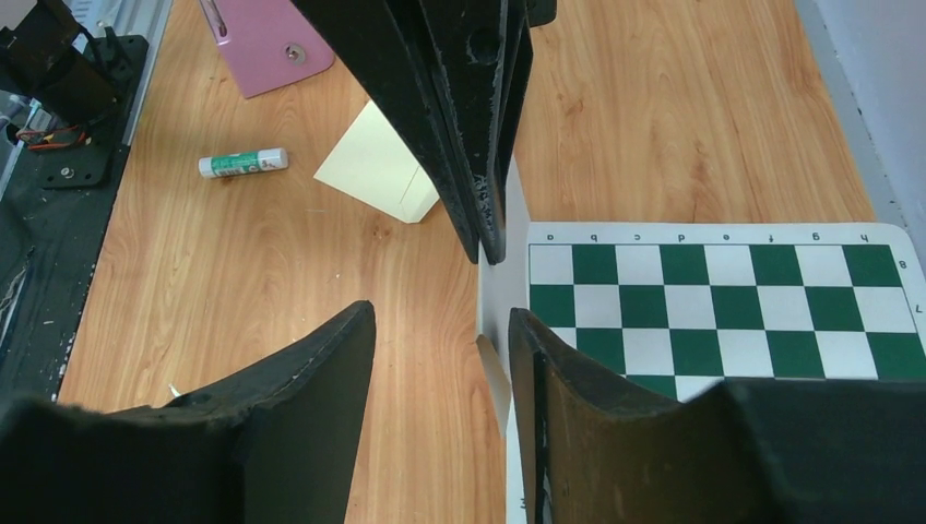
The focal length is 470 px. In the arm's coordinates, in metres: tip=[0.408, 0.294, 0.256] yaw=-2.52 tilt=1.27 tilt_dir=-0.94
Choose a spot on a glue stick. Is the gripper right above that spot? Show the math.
Glue stick: pixel (256, 161)
Spot straight below the gripper: (460, 398)
Offset right in the image ≈ -0.196 m
Offset up in the image ≈ 0.219 m
Image right, in the arm's axes = (cos(yaw), sin(yaw)) = (cos(-2.52), sin(-2.52)) = (-0.813, -0.582)
Image up, in the arm's axes = (-sin(yaw), cos(yaw)) = (0.582, -0.813)
Move = offset right · image right + offset up · image up = -0.196 · (-0.813, -0.582) + 0.219 · (0.582, -0.813) = (0.287, -0.064) m
Target = tip + move = (0.408, 0.294) + (0.287, -0.064) = (0.695, 0.230) m
Length of the move = √(0.287² + (-0.064)²) = 0.294 m
Lined up (within 0.02 m)? 0.294 ≥ 0.02, so no
